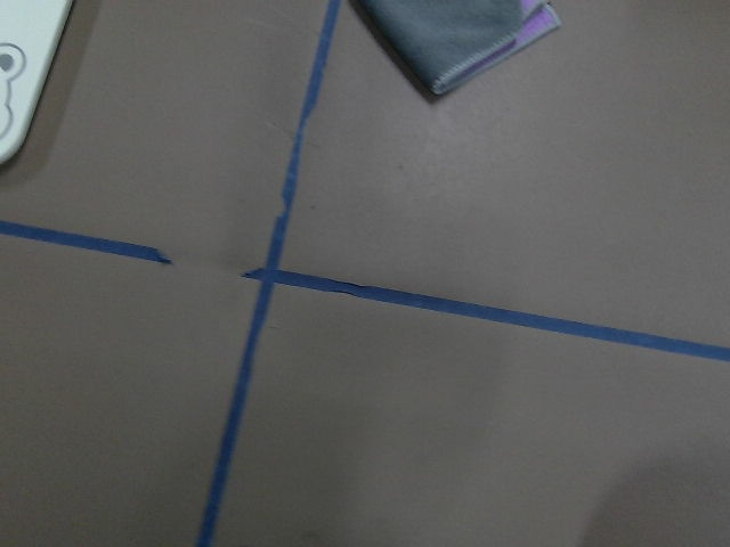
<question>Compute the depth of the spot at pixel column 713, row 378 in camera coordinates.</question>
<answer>384 mm</answer>
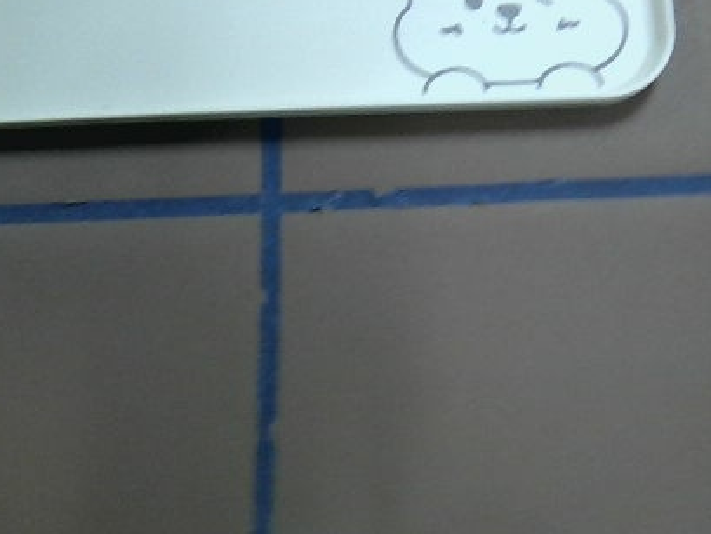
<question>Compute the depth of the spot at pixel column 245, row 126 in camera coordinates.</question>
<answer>393 mm</answer>
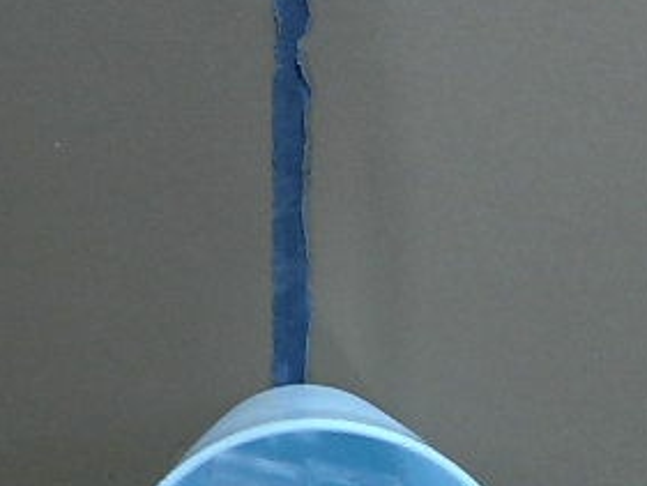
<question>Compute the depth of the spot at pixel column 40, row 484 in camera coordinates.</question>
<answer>267 mm</answer>
